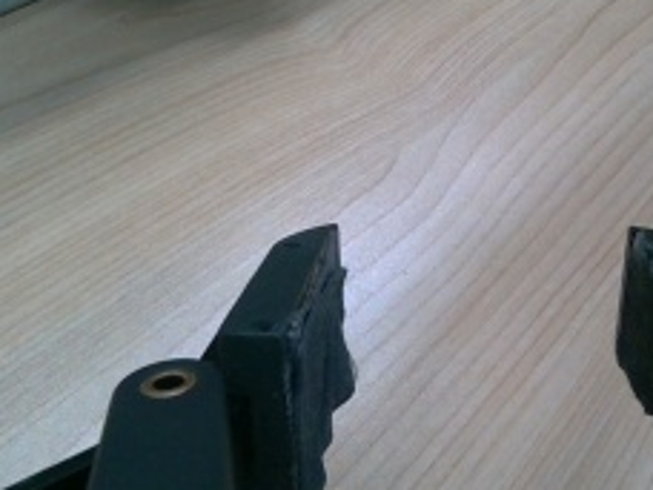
pixel (158, 434) depth estimate: 6.6 centimetres
pixel (565, 236) depth (from camera): 19.4 centimetres
distance from camera to pixel (104, 290): 17.0 centimetres
est. distance pixel (104, 290) to pixel (267, 316): 10.4 centimetres
pixel (90, 351) depth: 16.2 centimetres
pixel (267, 316) distance to camera: 7.9 centimetres
depth of pixel (84, 193): 18.4 centimetres
